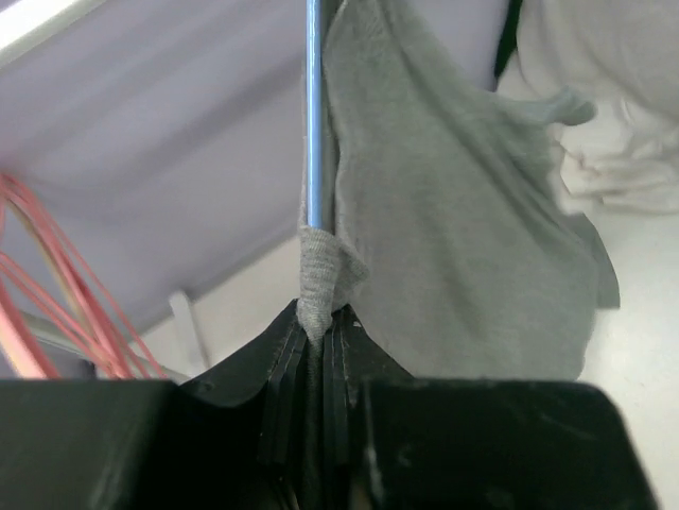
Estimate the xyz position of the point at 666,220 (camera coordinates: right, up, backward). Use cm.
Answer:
(46.8, 5.8, -57.8)

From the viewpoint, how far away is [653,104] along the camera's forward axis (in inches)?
23.79

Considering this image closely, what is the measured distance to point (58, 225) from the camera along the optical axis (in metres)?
0.549

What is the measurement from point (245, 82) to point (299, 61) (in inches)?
3.03

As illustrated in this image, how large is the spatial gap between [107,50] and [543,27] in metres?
0.603

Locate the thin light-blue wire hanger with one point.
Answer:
[314, 106]

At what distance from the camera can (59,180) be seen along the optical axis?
19.76 inches

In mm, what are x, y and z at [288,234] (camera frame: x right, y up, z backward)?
(-86, 50, -760)

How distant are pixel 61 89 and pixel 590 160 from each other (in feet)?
2.282

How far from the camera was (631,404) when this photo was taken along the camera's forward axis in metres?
0.497

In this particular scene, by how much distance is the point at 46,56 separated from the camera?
15.89 inches

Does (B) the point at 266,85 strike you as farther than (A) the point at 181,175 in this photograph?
No

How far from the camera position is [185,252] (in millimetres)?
701

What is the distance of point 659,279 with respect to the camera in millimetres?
548

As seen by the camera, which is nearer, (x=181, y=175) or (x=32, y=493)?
(x=32, y=493)

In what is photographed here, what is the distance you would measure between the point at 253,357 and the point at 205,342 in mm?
655

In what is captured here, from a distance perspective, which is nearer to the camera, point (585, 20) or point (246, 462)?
point (246, 462)

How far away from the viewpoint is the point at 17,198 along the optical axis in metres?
0.439
